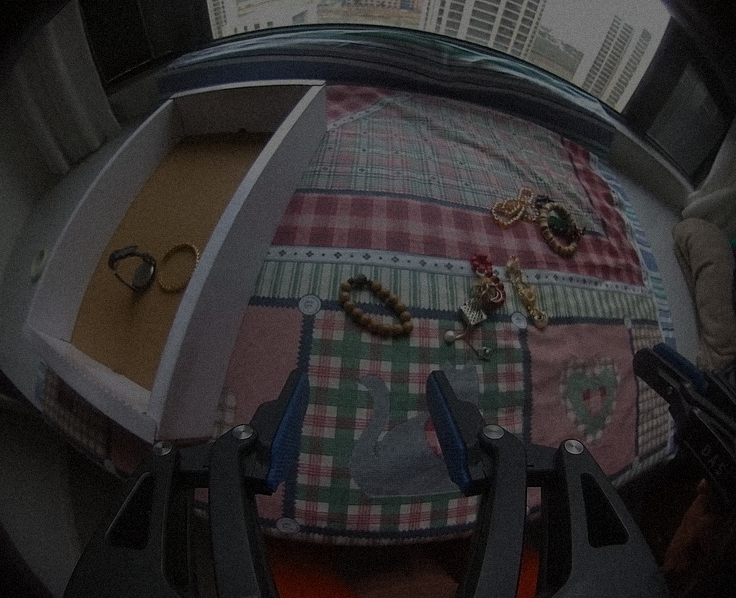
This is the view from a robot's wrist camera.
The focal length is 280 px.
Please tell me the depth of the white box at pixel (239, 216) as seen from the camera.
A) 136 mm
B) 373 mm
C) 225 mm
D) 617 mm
C) 225 mm
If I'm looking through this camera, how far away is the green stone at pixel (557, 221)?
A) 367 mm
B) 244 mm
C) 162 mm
A) 367 mm
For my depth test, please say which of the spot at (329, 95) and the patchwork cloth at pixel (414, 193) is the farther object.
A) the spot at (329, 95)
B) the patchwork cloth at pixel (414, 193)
A) the spot at (329, 95)
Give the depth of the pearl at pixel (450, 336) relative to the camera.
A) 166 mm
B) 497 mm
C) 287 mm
C) 287 mm
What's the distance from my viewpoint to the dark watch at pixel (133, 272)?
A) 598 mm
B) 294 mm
B) 294 mm
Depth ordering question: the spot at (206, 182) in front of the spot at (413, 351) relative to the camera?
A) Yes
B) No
B) No
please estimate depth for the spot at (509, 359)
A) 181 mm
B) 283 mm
B) 283 mm
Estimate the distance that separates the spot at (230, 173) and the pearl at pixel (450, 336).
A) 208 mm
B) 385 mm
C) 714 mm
B) 385 mm
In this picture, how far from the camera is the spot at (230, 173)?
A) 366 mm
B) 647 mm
A) 366 mm
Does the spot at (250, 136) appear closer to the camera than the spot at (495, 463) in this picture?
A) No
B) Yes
A) No
